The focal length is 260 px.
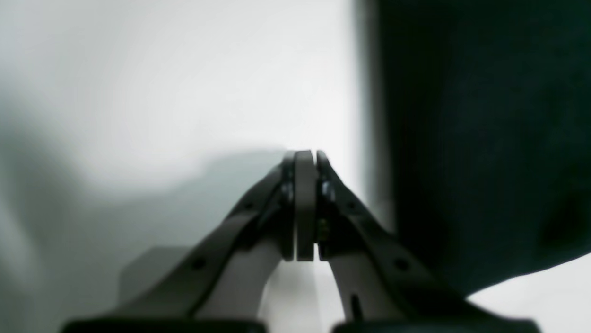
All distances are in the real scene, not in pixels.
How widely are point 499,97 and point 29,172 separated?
24.6 cm

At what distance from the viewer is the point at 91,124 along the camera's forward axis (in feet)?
0.420

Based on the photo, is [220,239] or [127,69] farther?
[127,69]

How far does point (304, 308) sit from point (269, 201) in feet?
0.237

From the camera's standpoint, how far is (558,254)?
129mm

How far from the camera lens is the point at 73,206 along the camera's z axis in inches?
4.96

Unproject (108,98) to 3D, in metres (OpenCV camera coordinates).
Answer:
(-0.092, -0.034, 0.128)

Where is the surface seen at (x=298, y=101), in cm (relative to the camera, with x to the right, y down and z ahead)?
(0.1, -3.3, 13.2)

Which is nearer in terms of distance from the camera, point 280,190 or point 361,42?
point 280,190

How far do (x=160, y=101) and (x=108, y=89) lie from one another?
0.026m

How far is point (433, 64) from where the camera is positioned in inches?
5.25

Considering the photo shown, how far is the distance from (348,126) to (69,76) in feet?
0.464

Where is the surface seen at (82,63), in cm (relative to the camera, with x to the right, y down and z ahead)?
(-10.6, -5.1, 12.9)

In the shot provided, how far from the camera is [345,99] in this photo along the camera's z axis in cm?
13.2

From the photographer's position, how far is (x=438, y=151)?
0.435 feet

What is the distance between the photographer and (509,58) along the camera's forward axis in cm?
13.6

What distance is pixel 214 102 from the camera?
0.428 ft

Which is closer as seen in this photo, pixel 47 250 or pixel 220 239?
pixel 220 239

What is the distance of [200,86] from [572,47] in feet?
0.664

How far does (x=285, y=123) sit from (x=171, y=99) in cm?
5.8

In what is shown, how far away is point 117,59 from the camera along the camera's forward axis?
12.9 cm
